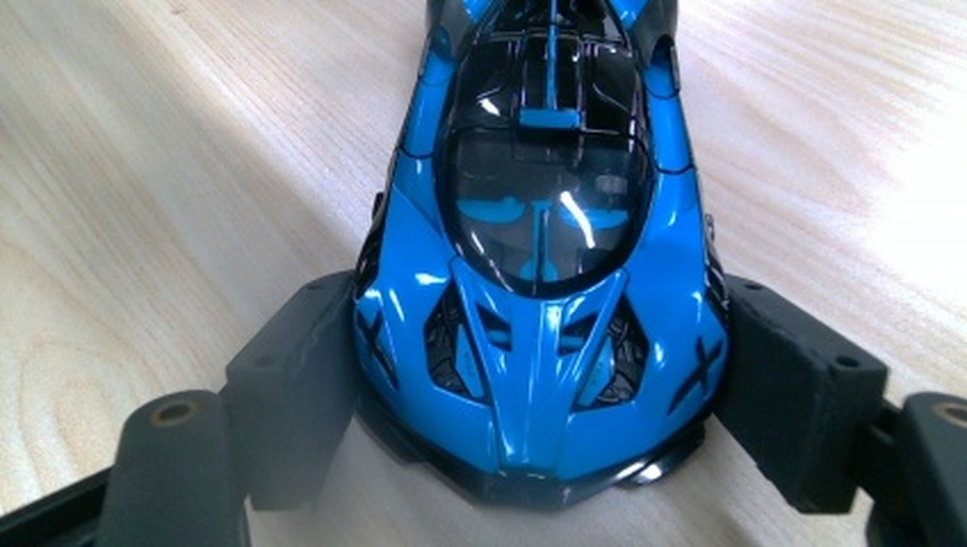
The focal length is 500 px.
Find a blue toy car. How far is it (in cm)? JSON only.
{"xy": [541, 301], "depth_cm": 8.8}
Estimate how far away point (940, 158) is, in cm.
13.4
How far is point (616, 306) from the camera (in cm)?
8.8
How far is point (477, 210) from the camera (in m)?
0.096
